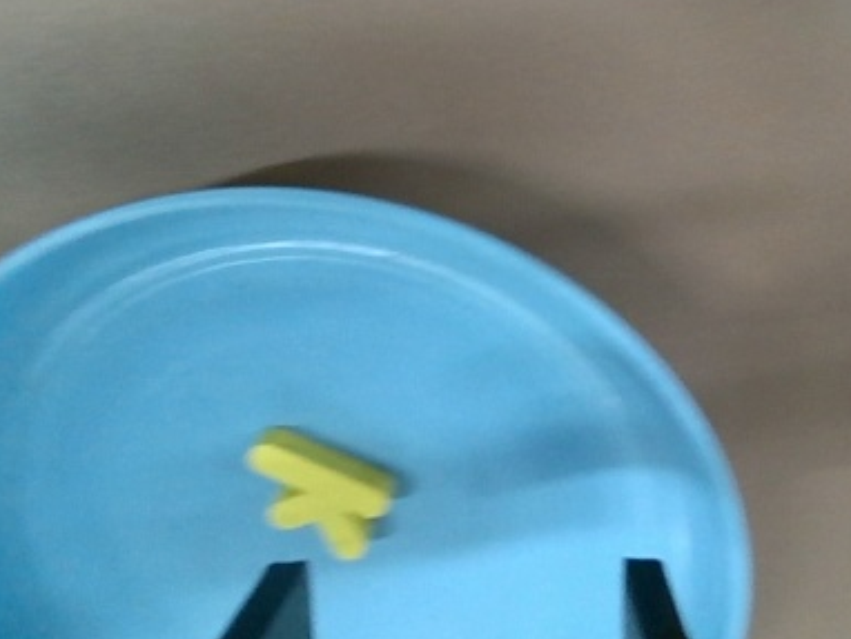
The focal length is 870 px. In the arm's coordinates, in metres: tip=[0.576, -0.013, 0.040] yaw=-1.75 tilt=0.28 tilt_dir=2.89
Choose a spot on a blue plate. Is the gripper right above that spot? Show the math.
Blue plate: pixel (23, 399)
Going straight down, the gripper lands at: (480, 477)
Offset right in the picture ≈ -0.102 m
Offset up in the picture ≈ 0.024 m
Picture right, in the arm's axes = (cos(yaw), sin(yaw)) = (cos(-1.75), sin(-1.75)) = (-0.178, -0.984)
Picture up, in the arm's axes = (-sin(yaw), cos(yaw)) = (0.984, -0.178)
Move = offset right * picture right + offset up * picture up = -0.102 * (-0.178, -0.984) + 0.024 * (0.984, -0.178) = (0.042, 0.096) m
New position = tip + move = (0.576, -0.013) + (0.042, 0.096) = (0.618, 0.083) m
Length of the move = sqrt(0.042^2 + 0.096^2) = 0.105 m
Lined up (within 0.02 m)? 0.105 >= 0.02, so no
